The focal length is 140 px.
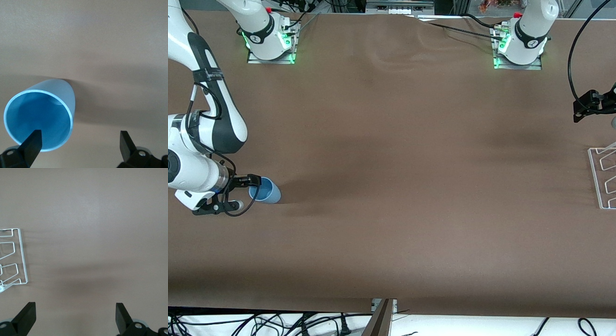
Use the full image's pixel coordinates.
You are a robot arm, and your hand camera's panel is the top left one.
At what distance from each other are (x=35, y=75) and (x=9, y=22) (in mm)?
95

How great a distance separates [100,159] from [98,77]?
183 millimetres

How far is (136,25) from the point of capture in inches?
8.59

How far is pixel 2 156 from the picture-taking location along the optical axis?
0.105 m

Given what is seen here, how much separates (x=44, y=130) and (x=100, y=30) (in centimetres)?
17.8

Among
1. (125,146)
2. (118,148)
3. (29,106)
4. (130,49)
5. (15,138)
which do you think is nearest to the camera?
(125,146)

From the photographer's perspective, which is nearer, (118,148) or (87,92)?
(87,92)

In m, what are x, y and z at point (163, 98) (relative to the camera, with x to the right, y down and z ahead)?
(0.151, 0.027, 0.249)

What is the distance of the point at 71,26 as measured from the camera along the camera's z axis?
0.224 meters

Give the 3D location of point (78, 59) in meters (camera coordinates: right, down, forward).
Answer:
(-0.009, -0.043, 0.237)

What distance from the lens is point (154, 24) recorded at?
21.7 cm

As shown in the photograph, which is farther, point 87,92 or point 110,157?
point 110,157

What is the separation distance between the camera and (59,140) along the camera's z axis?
0.561ft

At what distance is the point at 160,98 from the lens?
25.0 cm

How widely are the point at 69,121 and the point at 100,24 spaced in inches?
6.33

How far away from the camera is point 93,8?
0.705 feet

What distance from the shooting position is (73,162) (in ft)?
0.975
